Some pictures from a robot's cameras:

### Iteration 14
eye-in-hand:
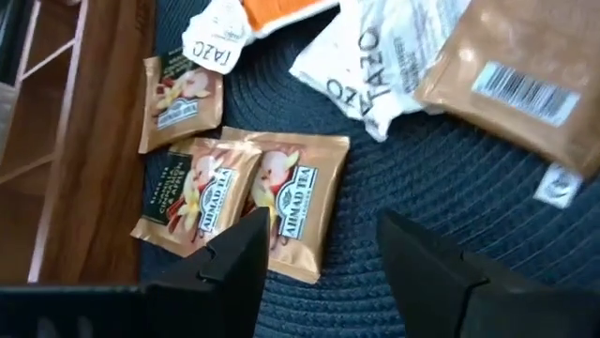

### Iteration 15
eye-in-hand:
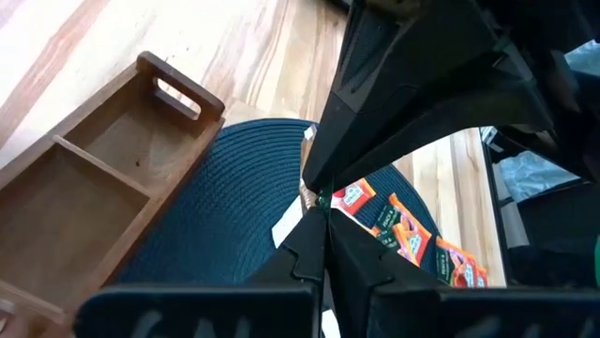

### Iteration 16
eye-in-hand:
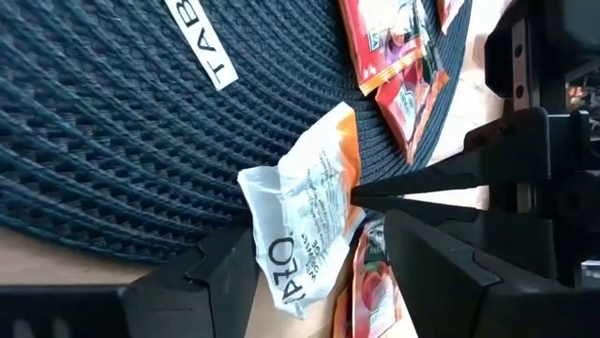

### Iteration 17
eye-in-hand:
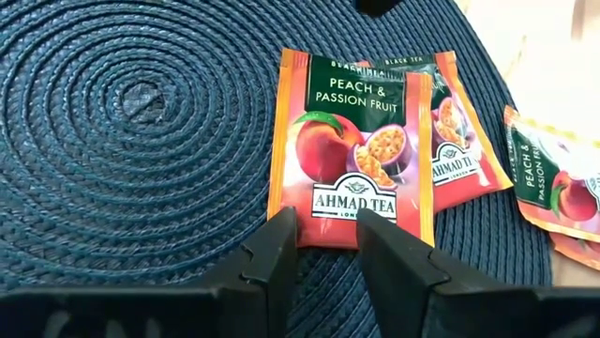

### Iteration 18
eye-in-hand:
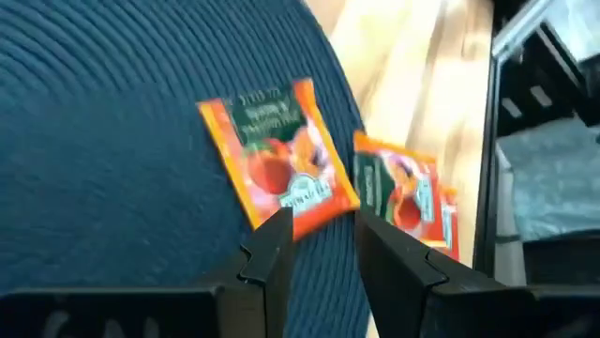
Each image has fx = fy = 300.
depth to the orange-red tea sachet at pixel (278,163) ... 154 mm
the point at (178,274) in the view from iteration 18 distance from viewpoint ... 118 mm
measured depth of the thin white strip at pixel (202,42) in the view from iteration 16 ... 85 mm
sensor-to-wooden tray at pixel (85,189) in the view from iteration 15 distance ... 212 mm
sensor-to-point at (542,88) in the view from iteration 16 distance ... 135 mm
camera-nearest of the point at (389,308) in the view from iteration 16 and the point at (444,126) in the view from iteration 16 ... The point at (389,308) in the view from iteration 16
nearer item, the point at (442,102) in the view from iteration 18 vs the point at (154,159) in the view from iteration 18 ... The point at (154,159) in the view from iteration 18
